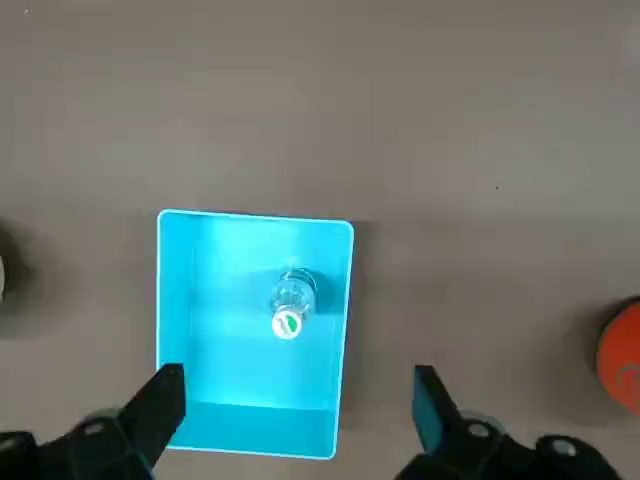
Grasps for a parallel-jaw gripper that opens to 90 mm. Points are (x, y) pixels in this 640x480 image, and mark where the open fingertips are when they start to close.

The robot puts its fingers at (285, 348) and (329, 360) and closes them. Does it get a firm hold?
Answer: No

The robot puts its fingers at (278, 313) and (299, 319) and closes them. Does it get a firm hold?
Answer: No

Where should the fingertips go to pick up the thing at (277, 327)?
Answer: [[266, 310], [311, 322]]

